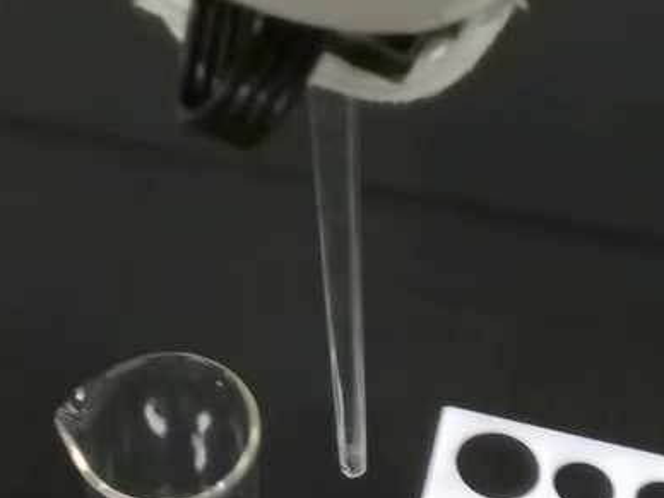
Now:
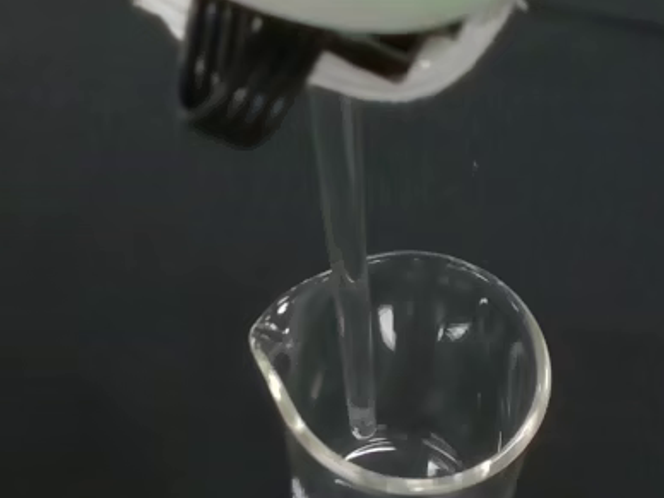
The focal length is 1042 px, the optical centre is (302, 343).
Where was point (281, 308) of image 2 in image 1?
[78, 395]
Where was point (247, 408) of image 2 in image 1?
[70, 482]
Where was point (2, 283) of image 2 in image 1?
out of view
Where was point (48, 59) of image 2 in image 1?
out of view
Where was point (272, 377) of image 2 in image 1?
[71, 442]
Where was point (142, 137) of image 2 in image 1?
out of view
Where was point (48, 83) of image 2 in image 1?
out of view
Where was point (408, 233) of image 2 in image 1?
[195, 345]
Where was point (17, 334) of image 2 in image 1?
out of view
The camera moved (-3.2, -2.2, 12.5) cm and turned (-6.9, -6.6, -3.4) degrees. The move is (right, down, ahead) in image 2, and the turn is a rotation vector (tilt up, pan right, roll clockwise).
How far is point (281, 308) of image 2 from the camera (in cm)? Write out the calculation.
In image 1: (78, 395)
Lens distortion: small
Without the rotation = (78, 395) rotated by (6.9, 6.6, 3.4) degrees = (202, 260)
Parallax in x = 202 - 281 = -79 px
Pixels from centre = 202 - 302 = -100 px
Depth = (focal length * move right - pixels from centre * move ahead) / parallax = (1042 * (-3.2) - (-100) * 12.5) / (-79) = (-3334.4 - (-1250)) / (-79) = -2084.4 / (-79) = 26.4 cm
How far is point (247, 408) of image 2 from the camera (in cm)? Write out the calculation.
In image 1: (70, 482)
Lens distortion: small
Without the rotation = (70, 482) rotated by (6.9, 6.6, 3.4) degrees = (191, 344)
Parallax in y = 344 - 408 = -64 px
Pixels from centre = 344 - 343 = 1 px
Depth = (focal length * move down - pixels from centre * move ahead) / parallax = (1042 * (-2.2) - 1 * 12.5) / (-64) = (-2292.4 - 12.5) / (-64) = -2304.9 / (-64) = 36.0 cm
